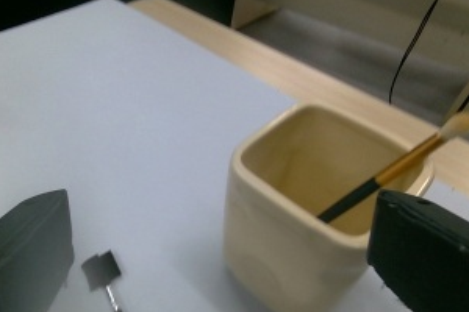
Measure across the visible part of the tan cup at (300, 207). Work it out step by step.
Physical span ~ 12.9 cm
Opposite edges: (266, 304), (336, 110)
Apparent span = sqrt((336 - 266)**2 + (304 - 110)**2) = 206 px
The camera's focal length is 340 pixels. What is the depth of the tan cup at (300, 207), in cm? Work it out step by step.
Depth = focal length * physical span / apparent span = 340 * 12.9 / 206 = 21.3 cm
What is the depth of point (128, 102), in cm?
39.4
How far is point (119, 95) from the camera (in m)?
0.403
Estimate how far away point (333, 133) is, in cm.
20.6
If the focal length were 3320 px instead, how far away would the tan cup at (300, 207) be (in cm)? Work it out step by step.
Depth = focal length * physical span / apparent span = 3320 * 12.9 / 206 = 207.9 cm
